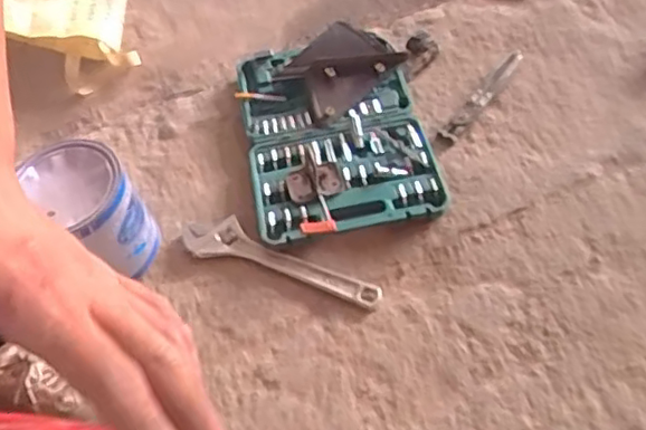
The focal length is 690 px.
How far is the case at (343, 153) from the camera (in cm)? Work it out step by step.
Endpoints: (249, 174), (442, 174)
Actual span ≈ 30.6 cm
Apparent span = 442 - 249 = 193 px
Distance = focal length · actual span / apparent span = 690 · 30.6 / 193 = 109.4 cm
